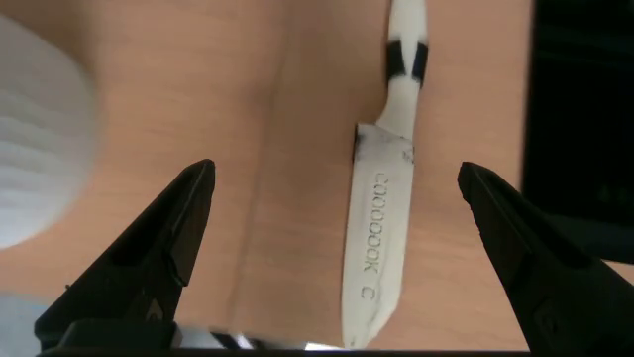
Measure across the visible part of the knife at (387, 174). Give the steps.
Real span ≈ 4.4 cm
Opposite edges: (353, 170), (412, 177)
Span in pixels = sqrt((412 - 353)^2 + (177 - 170)^2) = 59 px
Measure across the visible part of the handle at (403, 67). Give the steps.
Real span ≈ 2.9 cm
Opposite edges: (386, 66), (424, 70)
Span in pixels = sqrt((424 - 386)^2 + (70 - 66)^2) = 38 px
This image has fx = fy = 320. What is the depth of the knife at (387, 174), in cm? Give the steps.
Distance from the camera = focal length * real span / span in pixels = 320 * 4.4 / 59 = 23.9 cm
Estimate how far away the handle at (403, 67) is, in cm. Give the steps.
Distance from the camera = focal length * real span / span in pixels = 320 * 2.9 / 38 = 24.4 cm
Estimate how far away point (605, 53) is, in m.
0.273
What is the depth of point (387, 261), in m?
0.229
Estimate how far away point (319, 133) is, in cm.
26.1
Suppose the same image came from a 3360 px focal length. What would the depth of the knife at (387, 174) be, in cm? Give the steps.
Distance from the camera = focal length * real span / span in pixels = 3360 * 4.4 / 59 = 250.6 cm
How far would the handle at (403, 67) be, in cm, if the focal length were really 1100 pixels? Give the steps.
Distance from the camera = focal length * real span / span in pixels = 1100 * 2.9 / 38 = 83.9 cm
